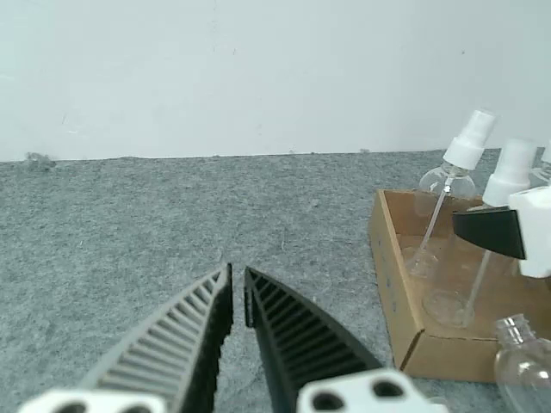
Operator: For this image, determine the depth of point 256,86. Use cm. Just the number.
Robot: 42.7
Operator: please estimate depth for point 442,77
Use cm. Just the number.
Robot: 44.4
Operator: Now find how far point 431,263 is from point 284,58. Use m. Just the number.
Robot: 0.255
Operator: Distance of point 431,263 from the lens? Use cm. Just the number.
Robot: 31.6
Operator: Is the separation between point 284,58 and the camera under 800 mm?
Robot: yep
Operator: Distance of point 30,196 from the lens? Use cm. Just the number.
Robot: 36.6
